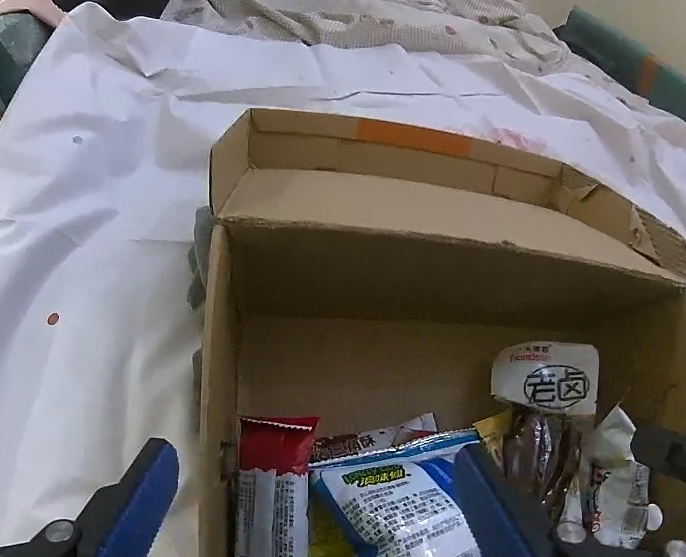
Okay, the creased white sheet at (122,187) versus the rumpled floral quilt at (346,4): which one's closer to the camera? The creased white sheet.
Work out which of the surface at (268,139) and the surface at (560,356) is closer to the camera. The surface at (560,356).
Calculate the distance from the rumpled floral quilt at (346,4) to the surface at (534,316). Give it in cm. Roughly 84.7 centimetres.
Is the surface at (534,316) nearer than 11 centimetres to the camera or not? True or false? False.
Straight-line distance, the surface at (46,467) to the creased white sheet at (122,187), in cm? Roughly 26.0 centimetres.
